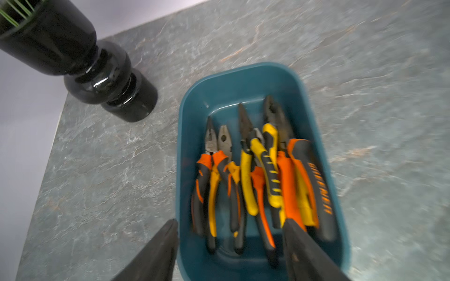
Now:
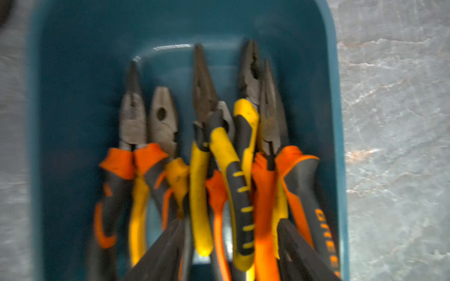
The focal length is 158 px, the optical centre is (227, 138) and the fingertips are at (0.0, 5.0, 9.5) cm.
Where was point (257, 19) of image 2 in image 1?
[270, 85]
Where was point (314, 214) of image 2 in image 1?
[309, 166]
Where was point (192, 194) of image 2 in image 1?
[243, 178]
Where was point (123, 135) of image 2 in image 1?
[207, 148]
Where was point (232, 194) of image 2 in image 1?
[264, 165]
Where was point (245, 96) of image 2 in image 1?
[268, 122]
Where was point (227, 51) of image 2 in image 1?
[256, 103]
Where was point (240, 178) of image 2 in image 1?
[268, 158]
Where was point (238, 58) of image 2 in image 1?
[263, 106]
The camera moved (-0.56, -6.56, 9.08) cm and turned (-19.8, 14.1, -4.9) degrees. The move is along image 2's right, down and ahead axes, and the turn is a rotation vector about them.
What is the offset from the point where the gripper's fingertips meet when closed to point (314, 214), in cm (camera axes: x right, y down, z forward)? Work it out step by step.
In image 1: (309, 166)
Lens distortion: small
With the camera's turn undone = (309, 166) rotated by (19.8, -14.1, 4.9) degrees = (264, 115)
Shift in y = 115 - 214 = -99 px
Pixels from centre = 115 - 138 = -23 px
Depth = (focal length * move down - pixels from centre * move ahead) / shift = (158 * (-6.56) - (-23) * 9.08) / (-99) = (-1036.48 - (-208.84)) / (-99) = -827.64 / (-99) = 8.4 cm
Right of the camera ~ 4.7 cm
Down from the camera ~ 3.8 cm
From the fingertips = (right, down, depth) - fingertips = (4.7, 3.8, 8.4) - (0.0, 5.0, 9.5) = (4.7, -1.2, -1.1) cm
Between the fingers? maybe
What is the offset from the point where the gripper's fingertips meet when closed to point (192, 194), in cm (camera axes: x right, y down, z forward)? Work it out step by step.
In image 1: (243, 178)
Lens distortion: small
With the camera's turn undone = (243, 178) rotated by (19.8, -14.1, 4.9) degrees = (203, 122)
Shift in y = 122 - 194 = -72 px
Pixels from centre = 122 - 138 = -16 px
Depth = (focal length * move down - pixels from centre * move ahead) / shift = (158 * (-6.56) - (-16) * 9.08) / (-72) = (-1036.48 - (-145.28)) / (-72) = -891.2 / (-72) = 12.4 cm
Right of the camera ~ -2.7 cm
Down from the camera ~ 4.1 cm
From the fingertips = (right, down, depth) - fingertips = (-2.7, 4.1, 12.4) - (0.0, 5.0, 9.5) = (-2.7, -0.9, 2.9) cm
Between the fingers? no
